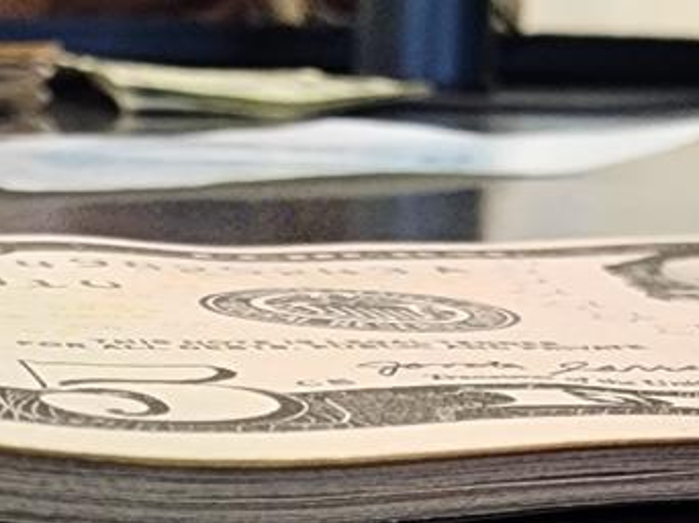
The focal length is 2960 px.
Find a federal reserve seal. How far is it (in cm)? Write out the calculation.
Position in the image: (358, 309)
Endpoints: (199, 301), (514, 317)
Span in the image = √((514 − 199)² + (317 − 301)²) = 315 px
Physical span ≈ 1.7 cm
Distance from the camera = focal length × physical span ÷ span in the image = 2960 × 1.7 ÷ 315 = 16.0 cm
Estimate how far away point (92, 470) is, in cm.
13.2
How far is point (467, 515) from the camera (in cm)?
13.6
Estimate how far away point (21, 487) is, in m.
0.13
